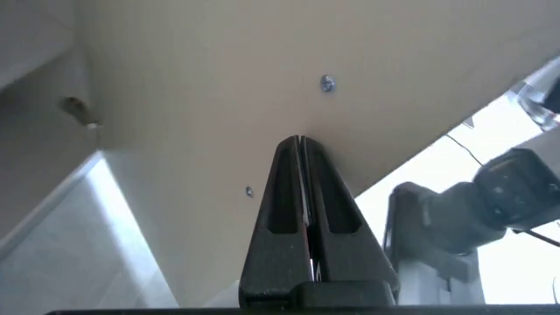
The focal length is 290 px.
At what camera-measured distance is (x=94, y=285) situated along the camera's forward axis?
0.578 m

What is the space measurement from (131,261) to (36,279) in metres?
0.164

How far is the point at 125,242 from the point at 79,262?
0.300 ft

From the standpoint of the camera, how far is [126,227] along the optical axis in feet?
2.168

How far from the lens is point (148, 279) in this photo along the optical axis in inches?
24.73

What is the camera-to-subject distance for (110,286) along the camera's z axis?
58.9cm

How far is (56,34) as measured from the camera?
1.314ft

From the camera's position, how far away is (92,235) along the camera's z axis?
61.9 cm

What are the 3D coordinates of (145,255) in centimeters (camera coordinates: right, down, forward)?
(-30.4, 21.7, 65.0)

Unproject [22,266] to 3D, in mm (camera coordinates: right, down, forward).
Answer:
(-490, 201, 542)

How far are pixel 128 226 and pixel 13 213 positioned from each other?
0.213m

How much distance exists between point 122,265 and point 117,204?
0.145 metres

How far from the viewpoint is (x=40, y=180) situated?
534mm

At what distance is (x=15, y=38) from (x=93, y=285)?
0.464 m

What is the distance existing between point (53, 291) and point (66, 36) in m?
0.470

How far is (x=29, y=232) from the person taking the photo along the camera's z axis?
1.846 feet

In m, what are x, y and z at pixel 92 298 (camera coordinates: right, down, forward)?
(-0.372, 0.275, 0.566)

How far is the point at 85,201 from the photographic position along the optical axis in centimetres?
64.5
